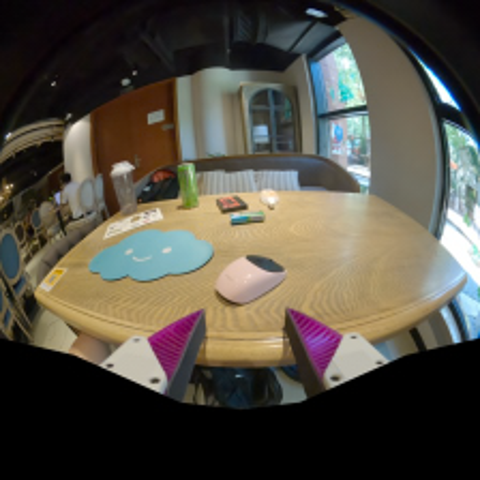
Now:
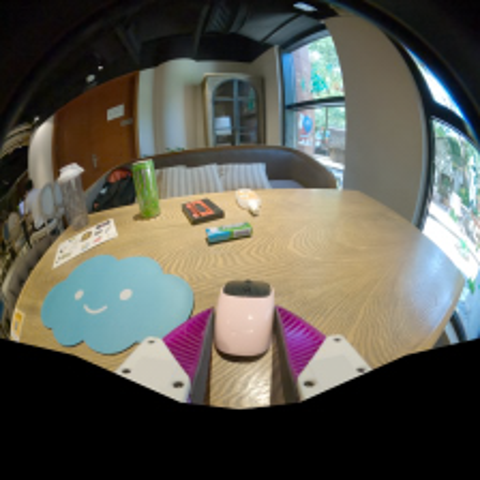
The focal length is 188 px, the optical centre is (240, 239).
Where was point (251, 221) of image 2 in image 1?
[266, 212]
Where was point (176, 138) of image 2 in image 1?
[217, 144]
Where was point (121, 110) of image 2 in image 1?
[161, 115]
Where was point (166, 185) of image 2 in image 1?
[206, 186]
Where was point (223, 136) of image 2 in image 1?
[262, 144]
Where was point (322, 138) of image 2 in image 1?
[352, 147]
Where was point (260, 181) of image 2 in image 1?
[291, 186]
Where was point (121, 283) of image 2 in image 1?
[164, 244]
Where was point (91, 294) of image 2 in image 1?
[139, 250]
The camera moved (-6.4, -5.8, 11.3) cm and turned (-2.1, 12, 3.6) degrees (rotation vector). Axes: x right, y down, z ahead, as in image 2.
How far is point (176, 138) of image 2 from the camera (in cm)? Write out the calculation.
Same point in image 1: (217, 144)
Lens distortion: too large to triangulate
Depth by eye ≈ 238.7 cm
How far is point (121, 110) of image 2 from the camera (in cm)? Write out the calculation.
Same point in image 1: (161, 115)
Lens distortion: too large to triangulate
Depth by eye ≈ 199.7 cm
